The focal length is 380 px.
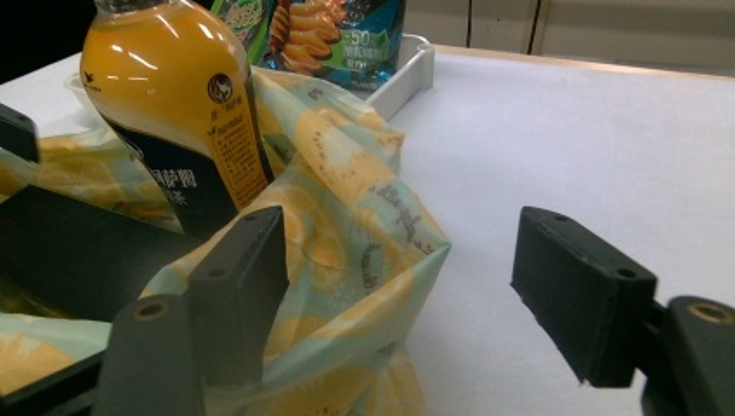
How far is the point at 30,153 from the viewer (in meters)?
0.20

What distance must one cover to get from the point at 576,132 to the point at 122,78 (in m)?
0.29

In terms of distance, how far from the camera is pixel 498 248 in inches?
8.54

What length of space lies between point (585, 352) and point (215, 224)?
15.2 centimetres

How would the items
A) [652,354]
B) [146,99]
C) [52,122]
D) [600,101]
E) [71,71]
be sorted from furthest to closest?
[71,71] > [52,122] > [600,101] > [146,99] > [652,354]

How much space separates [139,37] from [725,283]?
11.02 inches

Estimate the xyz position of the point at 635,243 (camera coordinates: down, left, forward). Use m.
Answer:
(0.020, -0.150, 0.210)

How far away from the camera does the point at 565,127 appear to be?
294 millimetres

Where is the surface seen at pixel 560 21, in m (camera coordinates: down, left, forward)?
(-0.646, -0.673, 1.300)

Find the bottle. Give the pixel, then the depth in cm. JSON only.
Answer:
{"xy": [174, 96], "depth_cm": 13.1}

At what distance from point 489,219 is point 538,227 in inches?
5.98

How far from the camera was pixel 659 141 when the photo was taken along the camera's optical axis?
0.27 meters

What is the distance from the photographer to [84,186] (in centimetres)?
21.2

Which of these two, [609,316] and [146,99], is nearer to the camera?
[609,316]

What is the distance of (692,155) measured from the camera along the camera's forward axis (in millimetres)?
256

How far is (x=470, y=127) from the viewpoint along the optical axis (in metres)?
0.31

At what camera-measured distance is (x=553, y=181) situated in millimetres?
252

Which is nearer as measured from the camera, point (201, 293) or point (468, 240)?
point (201, 293)
